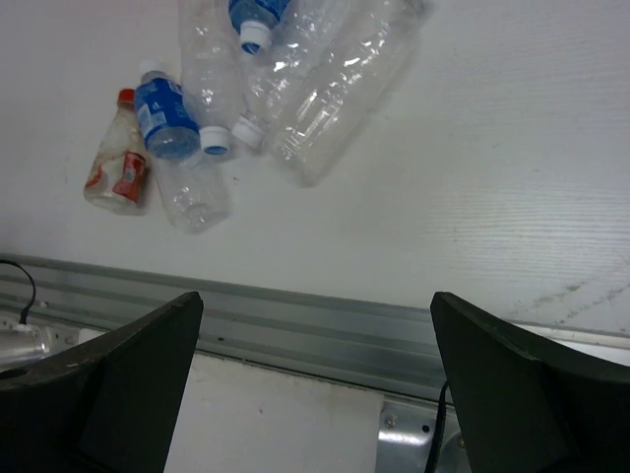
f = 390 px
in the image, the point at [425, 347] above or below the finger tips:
below
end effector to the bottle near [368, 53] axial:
31.2 centimetres
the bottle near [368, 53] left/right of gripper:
right
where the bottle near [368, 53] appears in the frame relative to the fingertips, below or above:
above
